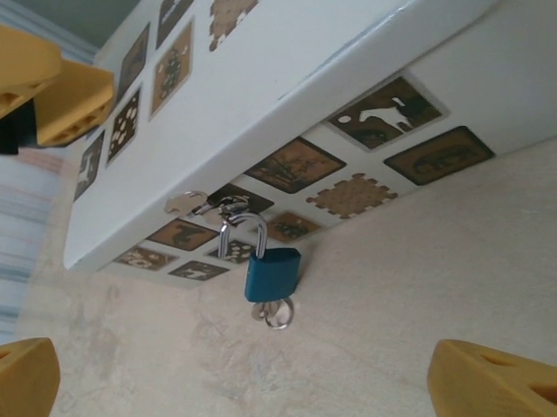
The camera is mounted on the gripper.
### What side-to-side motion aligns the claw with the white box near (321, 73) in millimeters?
19 mm to the right

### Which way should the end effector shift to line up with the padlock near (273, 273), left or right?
Right

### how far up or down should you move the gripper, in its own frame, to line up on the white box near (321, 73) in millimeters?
61 mm up

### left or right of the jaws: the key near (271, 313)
Right

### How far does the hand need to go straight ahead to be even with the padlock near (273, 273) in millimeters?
81 mm

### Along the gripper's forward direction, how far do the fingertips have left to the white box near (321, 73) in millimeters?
36 mm

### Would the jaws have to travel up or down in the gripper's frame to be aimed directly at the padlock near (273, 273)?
Down

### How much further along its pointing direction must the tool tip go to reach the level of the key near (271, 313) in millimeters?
91 mm

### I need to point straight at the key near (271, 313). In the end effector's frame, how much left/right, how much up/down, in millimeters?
15 mm to the right and 64 mm down

